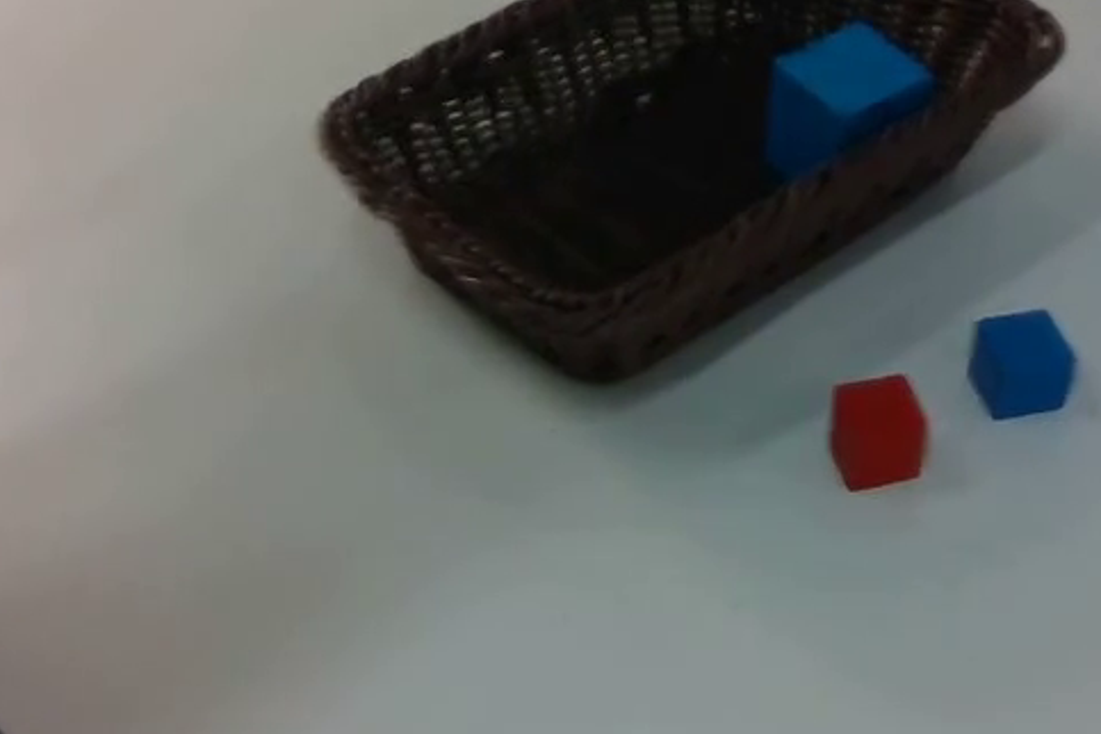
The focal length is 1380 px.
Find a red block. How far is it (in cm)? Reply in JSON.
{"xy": [878, 431], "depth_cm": 51.4}
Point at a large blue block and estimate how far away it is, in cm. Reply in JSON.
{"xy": [844, 94], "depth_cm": 58.6}
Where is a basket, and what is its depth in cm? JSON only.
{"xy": [600, 299], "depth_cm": 50.9}
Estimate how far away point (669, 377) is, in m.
0.58
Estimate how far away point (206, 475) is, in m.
0.55
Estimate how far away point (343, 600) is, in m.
0.51
